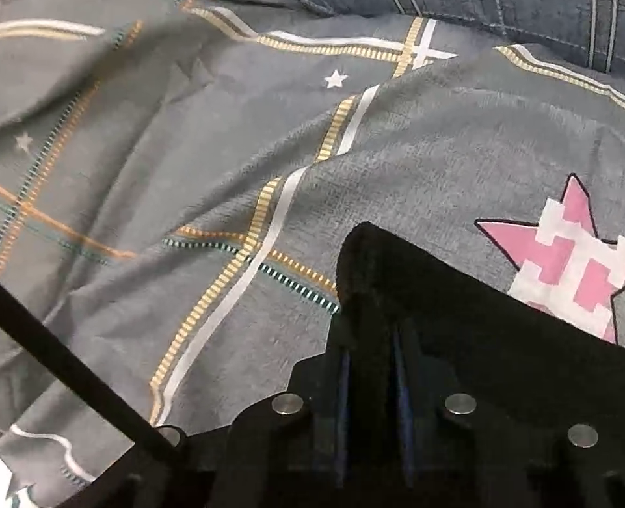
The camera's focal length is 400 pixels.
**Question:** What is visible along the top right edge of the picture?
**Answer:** It is a dark blue item with lighter lines running across it, which resembles fabric.

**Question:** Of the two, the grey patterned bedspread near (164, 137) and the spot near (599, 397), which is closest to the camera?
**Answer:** spot near (599, 397)

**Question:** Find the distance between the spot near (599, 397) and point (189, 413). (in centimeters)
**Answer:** 19.4

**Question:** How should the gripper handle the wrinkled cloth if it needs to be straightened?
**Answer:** It should grasp the cloth lightly by an edge or fold and pull slowly, so that the fabric is neither snagged nor torn.

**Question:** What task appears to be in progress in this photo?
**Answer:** The gripper appears to be working over a patterned cloth, possibly to handle or arrange fabric, although the exact task is not clear.

